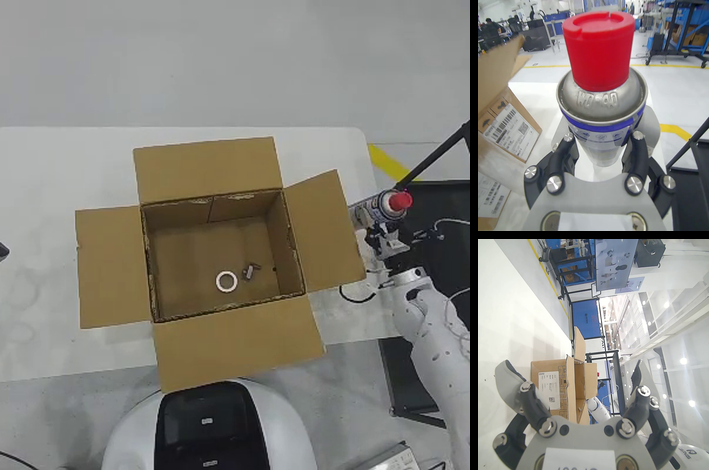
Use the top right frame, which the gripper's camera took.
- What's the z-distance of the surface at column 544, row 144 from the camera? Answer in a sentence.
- Relative to the camera, the surface at column 544, row 144 sits at a depth of 29.9 centimetres.
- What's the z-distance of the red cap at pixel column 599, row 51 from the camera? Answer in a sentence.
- Relative to the camera, the red cap at pixel column 599, row 51 sits at a depth of 4.5 centimetres.
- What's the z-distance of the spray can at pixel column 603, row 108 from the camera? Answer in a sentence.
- Relative to the camera, the spray can at pixel column 603, row 108 sits at a depth of 6.2 centimetres.
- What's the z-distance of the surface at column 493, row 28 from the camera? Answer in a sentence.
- Relative to the camera, the surface at column 493, row 28 sits at a depth of 297.6 centimetres.
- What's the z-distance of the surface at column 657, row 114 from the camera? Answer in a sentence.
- Relative to the camera, the surface at column 657, row 114 sits at a depth of 101.7 centimetres.
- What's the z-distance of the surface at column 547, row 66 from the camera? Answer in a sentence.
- Relative to the camera, the surface at column 547, row 66 sits at a depth of 237.2 centimetres.
